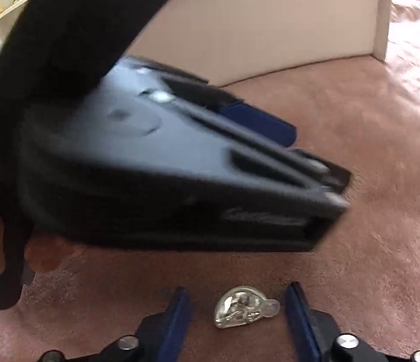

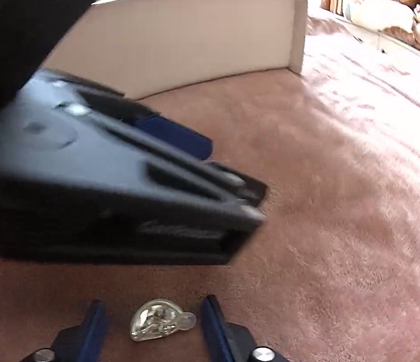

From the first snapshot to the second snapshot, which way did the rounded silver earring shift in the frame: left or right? left
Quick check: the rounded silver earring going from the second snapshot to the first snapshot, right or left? right
